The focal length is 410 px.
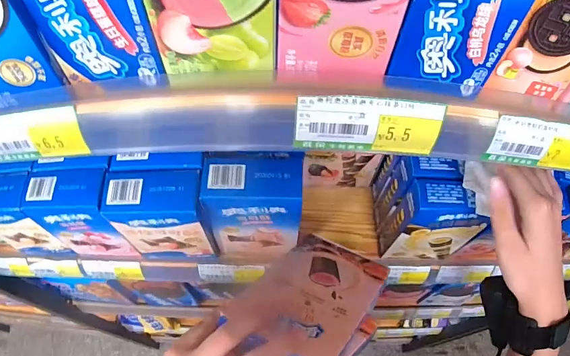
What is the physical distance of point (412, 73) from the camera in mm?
195

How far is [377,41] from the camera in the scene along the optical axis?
0.18 metres

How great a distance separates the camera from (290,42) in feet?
0.60

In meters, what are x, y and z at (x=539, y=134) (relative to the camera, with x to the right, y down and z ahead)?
(0.151, -0.031, 0.213)

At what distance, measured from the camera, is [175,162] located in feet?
1.16

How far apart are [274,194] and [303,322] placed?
0.363ft

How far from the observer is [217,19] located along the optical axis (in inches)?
6.60

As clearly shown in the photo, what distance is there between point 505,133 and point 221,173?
0.23 metres

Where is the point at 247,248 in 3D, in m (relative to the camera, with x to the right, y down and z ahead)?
(-0.041, 0.076, 0.442)

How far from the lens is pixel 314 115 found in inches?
8.30

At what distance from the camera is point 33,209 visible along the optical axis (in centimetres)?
33.4

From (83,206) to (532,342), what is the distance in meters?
0.41

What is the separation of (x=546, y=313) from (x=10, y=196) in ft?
1.63

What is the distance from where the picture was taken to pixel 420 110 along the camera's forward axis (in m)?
0.21

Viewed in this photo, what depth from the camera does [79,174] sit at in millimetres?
347

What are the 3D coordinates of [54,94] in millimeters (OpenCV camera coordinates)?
(-123, -50, 197)

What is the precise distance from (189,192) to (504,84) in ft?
0.82
